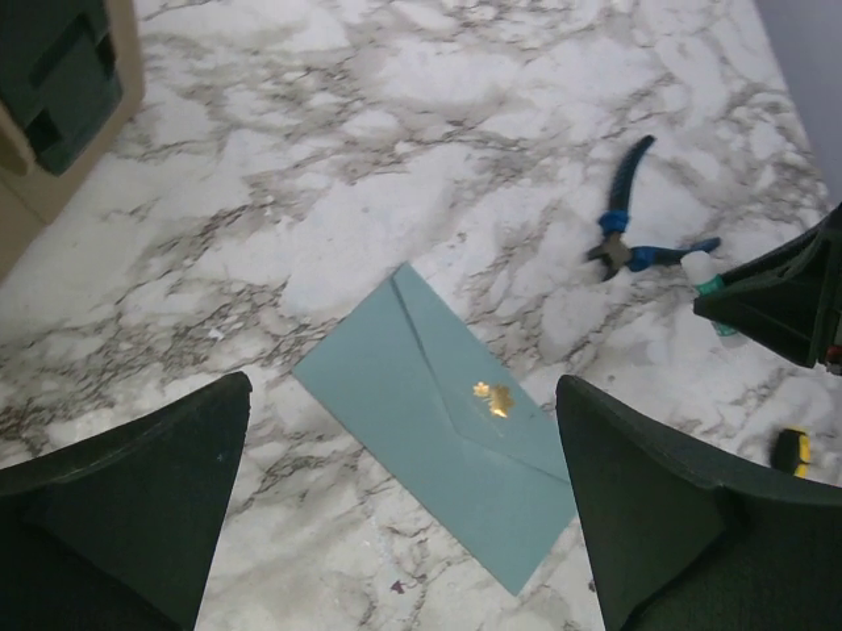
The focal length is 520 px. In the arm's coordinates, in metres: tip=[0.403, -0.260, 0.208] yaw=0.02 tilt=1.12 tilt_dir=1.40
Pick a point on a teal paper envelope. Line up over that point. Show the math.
Teal paper envelope: pixel (401, 371)
Where the gripper would land: (304, 413)
Gap right in the picture ≈ 0.064 m
Gap up in the picture ≈ 0.030 m
Picture right, in the arm's axes = (cos(yaw), sin(yaw)) = (cos(0.02), sin(0.02)) = (1.000, 0.020)
Picture up, in the arm's axes = (-sin(yaw), cos(yaw)) = (-0.020, 1.000)
Move = gap right × picture right + gap up × picture up = 0.064 × (1.000, 0.020) + 0.030 × (-0.020, 1.000) = (0.063, 0.031) m
New position = tip + move = (0.403, -0.260) + (0.063, 0.031) = (0.466, -0.229) m
Length of the move = √(0.063² + 0.031²) = 0.070 m
Lined up already (within 0.02 m)? 0.070 ≥ 0.02, so no
